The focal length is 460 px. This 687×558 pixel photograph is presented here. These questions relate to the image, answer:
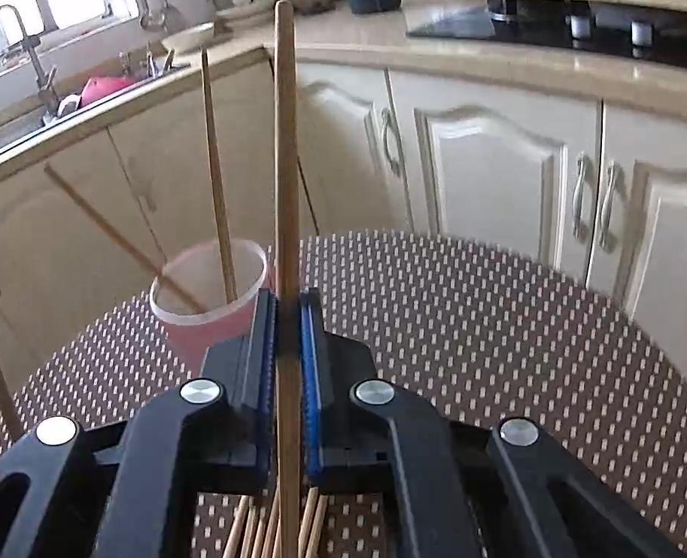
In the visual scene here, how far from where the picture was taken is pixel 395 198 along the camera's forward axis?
997mm

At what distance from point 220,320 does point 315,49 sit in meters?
0.793

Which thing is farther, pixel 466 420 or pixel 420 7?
pixel 420 7

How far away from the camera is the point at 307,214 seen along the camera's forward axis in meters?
1.335

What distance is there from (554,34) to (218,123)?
77.6 centimetres

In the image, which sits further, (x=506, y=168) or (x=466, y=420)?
(x=506, y=168)

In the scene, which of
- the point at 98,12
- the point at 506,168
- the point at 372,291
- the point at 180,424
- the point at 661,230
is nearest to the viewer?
the point at 180,424

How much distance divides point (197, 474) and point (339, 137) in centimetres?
101.7

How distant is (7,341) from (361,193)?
946 millimetres

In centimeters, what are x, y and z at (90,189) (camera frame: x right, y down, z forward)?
(-55.8, -18.2, 90.6)

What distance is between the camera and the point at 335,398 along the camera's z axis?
0.086m

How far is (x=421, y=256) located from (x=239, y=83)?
2.635ft

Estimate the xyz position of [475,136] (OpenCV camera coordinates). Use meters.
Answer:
(0.223, -0.226, 0.721)

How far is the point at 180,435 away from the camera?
0.071 m

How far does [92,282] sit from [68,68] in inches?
29.51

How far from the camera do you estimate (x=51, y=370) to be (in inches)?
15.69

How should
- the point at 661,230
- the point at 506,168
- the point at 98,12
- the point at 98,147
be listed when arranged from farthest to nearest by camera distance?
the point at 98,12, the point at 98,147, the point at 506,168, the point at 661,230

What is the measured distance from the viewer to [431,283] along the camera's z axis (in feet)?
1.344

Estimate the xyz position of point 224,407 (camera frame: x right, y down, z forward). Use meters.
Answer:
(-0.021, 0.025, 0.082)

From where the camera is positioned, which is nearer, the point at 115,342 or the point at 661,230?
the point at 115,342

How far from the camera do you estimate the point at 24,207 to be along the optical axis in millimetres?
820

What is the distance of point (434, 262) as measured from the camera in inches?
16.92

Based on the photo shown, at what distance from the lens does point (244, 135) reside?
1095mm
